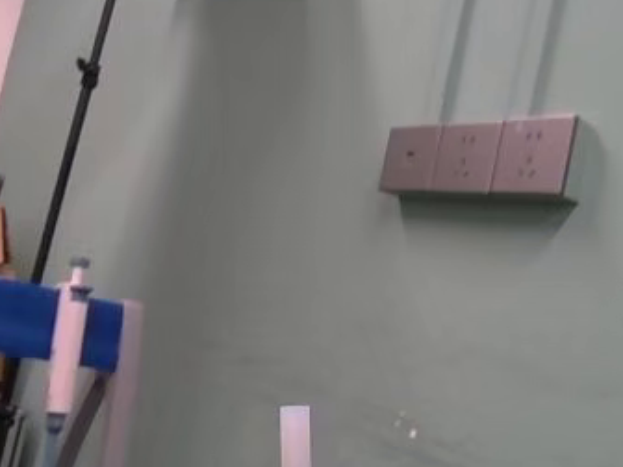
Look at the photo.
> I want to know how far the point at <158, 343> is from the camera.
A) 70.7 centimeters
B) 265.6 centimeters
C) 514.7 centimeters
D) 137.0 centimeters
D
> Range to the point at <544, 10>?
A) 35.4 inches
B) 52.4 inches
A
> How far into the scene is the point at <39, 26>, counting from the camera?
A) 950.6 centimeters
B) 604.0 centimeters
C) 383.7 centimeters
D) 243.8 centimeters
D
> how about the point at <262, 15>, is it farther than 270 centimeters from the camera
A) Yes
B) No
B
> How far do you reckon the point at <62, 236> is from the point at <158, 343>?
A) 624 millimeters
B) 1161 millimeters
A
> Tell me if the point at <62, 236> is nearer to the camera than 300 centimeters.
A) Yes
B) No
A
